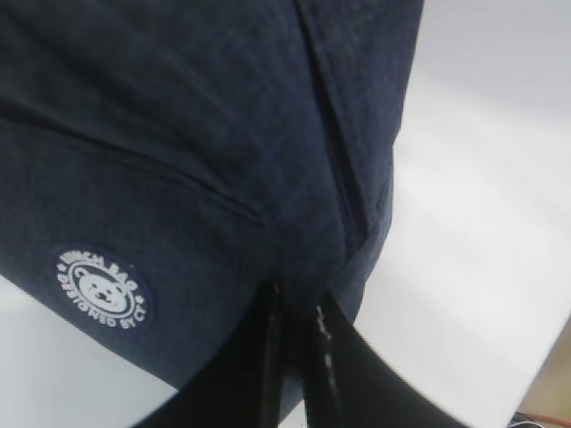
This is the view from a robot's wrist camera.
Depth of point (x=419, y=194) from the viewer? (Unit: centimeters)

24.4cm

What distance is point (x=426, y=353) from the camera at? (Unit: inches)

8.2in

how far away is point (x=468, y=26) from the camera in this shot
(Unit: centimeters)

30.2cm

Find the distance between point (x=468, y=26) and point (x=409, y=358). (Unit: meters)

0.226m

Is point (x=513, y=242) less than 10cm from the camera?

No

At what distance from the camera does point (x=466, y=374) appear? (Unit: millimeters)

204mm

